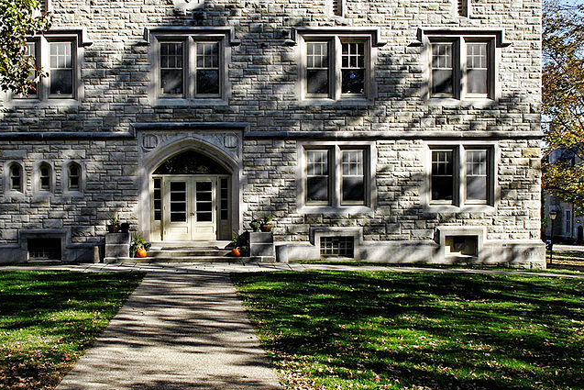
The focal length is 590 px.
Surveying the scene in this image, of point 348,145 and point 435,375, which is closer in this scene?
point 435,375

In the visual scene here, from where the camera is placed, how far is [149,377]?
6632mm

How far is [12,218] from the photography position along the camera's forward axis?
1890cm

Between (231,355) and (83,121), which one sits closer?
(231,355)

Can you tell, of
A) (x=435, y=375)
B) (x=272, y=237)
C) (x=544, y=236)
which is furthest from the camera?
(x=544, y=236)

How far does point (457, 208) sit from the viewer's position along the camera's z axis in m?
20.6

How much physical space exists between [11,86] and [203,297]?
271 inches

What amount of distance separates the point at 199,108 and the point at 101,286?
8.21 m

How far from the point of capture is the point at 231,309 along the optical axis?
10.8 m

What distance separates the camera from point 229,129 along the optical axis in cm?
1962

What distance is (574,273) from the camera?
64.1 ft

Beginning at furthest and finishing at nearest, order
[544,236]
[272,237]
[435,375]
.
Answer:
[544,236] → [272,237] → [435,375]

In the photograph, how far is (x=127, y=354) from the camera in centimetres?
758

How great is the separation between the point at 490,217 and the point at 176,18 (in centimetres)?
1248

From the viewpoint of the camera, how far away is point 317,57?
67.1ft

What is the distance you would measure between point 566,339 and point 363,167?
38.5ft

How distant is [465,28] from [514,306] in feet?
38.0

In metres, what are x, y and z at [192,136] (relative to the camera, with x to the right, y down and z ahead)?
(-3.26, -1.91, 19.52)

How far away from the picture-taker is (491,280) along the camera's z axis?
15890mm

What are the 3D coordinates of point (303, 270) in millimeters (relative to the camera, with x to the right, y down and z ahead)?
(298, 2086, 16415)

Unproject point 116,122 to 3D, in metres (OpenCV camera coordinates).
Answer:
(-5.75, -2.37, 19.39)

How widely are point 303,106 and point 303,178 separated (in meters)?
2.36

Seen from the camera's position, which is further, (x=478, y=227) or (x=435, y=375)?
(x=478, y=227)
